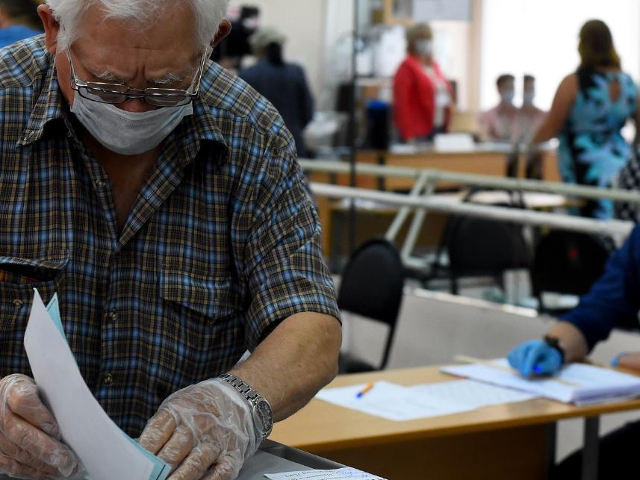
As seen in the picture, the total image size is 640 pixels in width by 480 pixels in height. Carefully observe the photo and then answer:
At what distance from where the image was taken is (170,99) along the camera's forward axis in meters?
1.47

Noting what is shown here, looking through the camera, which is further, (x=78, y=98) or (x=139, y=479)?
(x=78, y=98)

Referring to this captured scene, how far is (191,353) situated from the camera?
1.62 meters

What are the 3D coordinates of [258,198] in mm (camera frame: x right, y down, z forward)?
(-76, -50, 1624)

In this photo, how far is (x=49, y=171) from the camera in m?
1.56

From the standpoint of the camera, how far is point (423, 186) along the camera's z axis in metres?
5.39

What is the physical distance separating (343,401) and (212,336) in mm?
1246

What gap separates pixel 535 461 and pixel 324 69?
11.7 feet

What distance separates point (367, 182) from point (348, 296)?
129cm

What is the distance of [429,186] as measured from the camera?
17.5 ft

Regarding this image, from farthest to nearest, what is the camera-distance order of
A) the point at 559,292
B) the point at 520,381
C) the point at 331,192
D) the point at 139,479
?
the point at 331,192, the point at 559,292, the point at 520,381, the point at 139,479

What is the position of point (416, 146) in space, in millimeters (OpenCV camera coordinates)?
(413, -400, 5677)

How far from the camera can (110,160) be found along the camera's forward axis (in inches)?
63.5

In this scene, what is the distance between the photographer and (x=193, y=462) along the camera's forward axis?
1.33 m

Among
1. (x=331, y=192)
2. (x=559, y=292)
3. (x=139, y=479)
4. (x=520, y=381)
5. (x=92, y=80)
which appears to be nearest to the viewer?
(x=139, y=479)

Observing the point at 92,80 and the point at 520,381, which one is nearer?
the point at 92,80

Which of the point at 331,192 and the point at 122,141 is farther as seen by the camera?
the point at 331,192

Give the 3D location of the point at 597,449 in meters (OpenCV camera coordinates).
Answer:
(0.63, 0.48, 3.02)

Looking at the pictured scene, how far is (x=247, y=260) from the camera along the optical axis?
1.63 metres

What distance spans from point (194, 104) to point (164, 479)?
1.72 ft

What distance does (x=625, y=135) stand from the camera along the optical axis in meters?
4.76

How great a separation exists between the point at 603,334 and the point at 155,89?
2080 mm

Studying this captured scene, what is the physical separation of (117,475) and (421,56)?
430 cm
